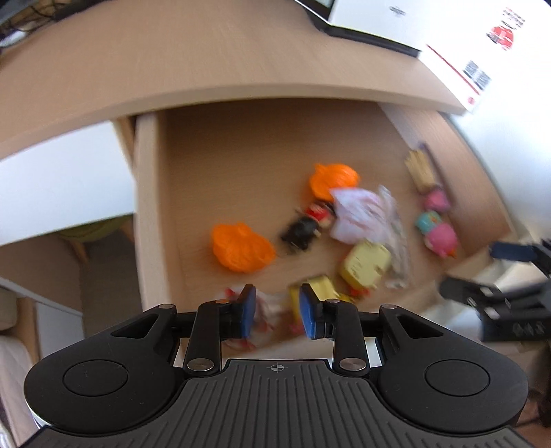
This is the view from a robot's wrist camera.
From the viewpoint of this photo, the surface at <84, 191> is 219 millimeters away.
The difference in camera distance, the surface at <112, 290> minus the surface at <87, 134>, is 642 millimeters.
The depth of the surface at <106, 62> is 158 millimeters.
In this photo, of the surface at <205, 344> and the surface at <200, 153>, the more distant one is the surface at <200, 153>.
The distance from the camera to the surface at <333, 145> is 316 millimeters.
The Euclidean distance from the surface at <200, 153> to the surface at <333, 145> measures 167 millimeters.
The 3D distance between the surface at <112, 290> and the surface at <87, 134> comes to 849 millimeters.
